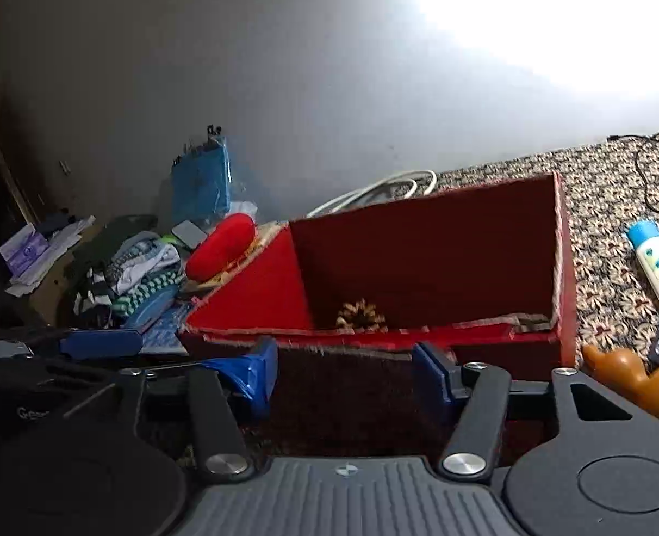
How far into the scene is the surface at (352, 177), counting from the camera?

Around 88.8 cm.

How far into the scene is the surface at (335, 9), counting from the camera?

Around 67.8 cm.

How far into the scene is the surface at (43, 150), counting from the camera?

Around 154.6 cm.

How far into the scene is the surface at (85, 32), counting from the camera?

Around 100.5 cm.

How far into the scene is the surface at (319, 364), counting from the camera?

Around 24.4 cm.

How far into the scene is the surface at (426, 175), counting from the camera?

Around 79.0 cm.

